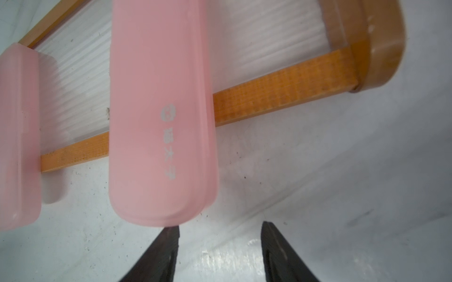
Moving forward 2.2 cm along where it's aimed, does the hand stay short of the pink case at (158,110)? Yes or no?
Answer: Yes
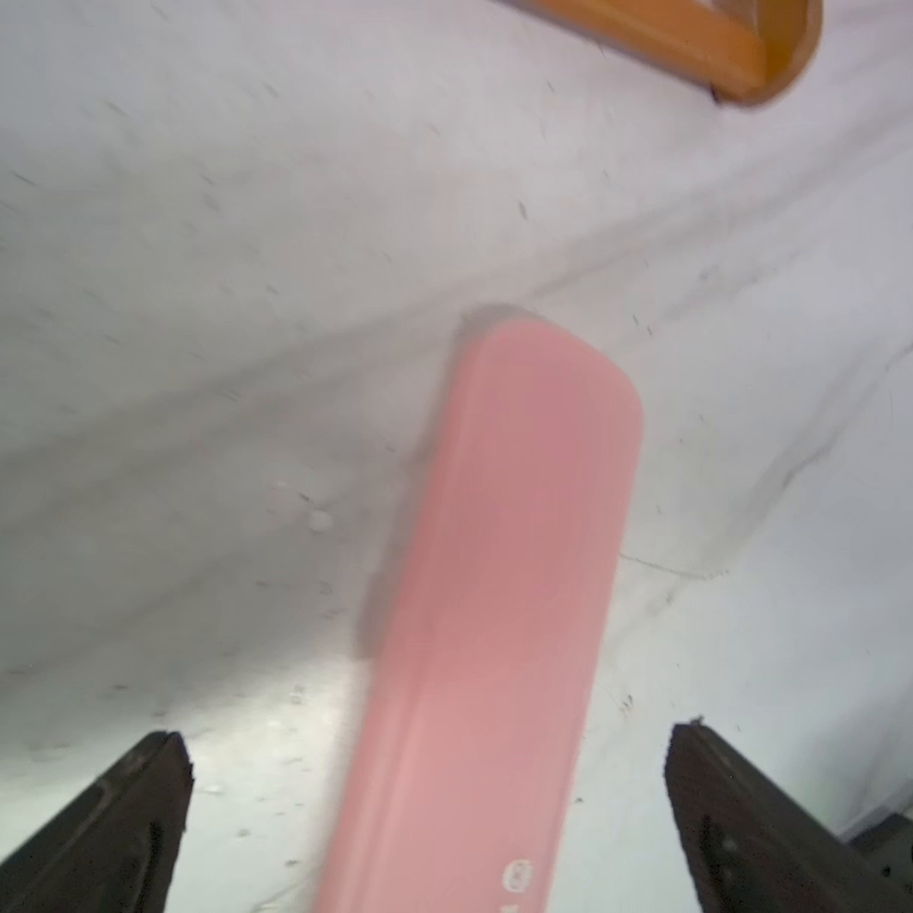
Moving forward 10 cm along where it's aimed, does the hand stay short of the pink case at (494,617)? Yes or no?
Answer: No
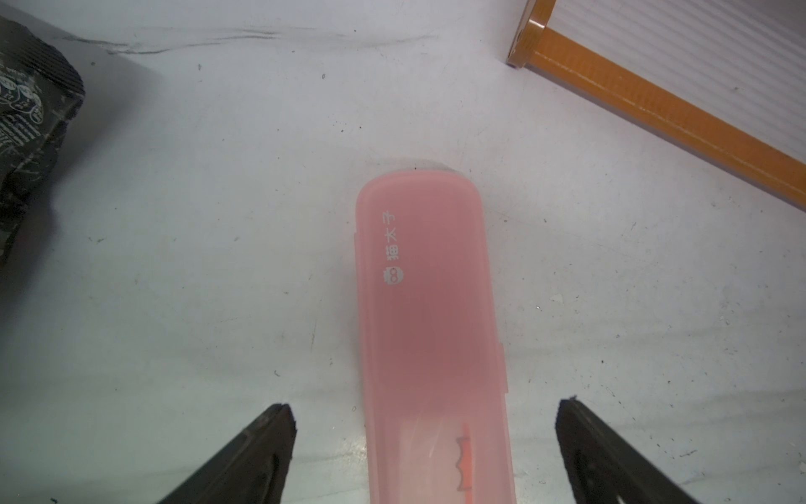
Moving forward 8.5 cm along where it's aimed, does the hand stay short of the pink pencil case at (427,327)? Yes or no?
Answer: No
